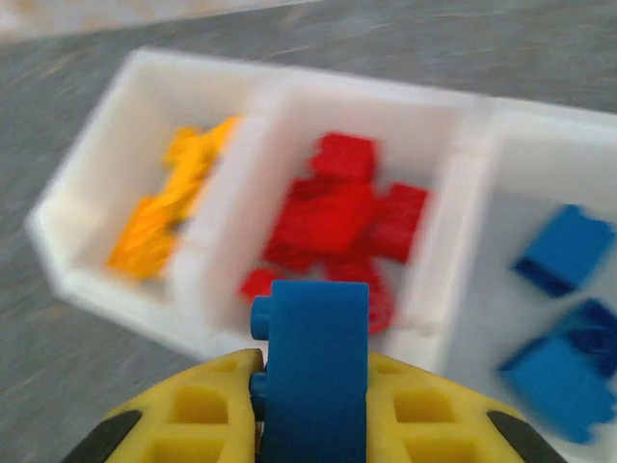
Q1. If I'm looking through this camera, how far away is pixel (407,270)?
1: 0.25 metres 2: 0.14 metres
A1. 1

Q2. If I'm looking through this camera, how far away is pixel (597,360)?
1: 0.07 metres 2: 0.19 metres 3: 0.30 metres 4: 0.12 metres
A2. 2

Q3. If I'm looking through this camera, how far away is pixel (130,411)?
1: 0.06 metres 2: 0.04 metres
A3. 1

Q4. If I'm looking through this camera, how far away is pixel (231,60)?
1: 0.55 metres 2: 0.36 metres
A4. 2

Q5. If I'm looking through this camera, how far away is pixel (397,188)?
1: 0.25 metres 2: 0.11 metres
A5. 1

Q6. If I'm looking through this camera, how far away is pixel (428,124)?
1: 0.22 metres 2: 0.46 metres
A6. 1

Q7. Any idea how far pixel (428,124) is from pixel (407,270)?
1: 0.04 metres 2: 0.06 metres 3: 0.02 metres 4: 0.09 metres
A7. 4

Q8. How far from the camera would you say pixel (458,95) is?
1: 0.04 metres 2: 0.09 metres 3: 0.43 metres 4: 0.20 metres
A8. 4

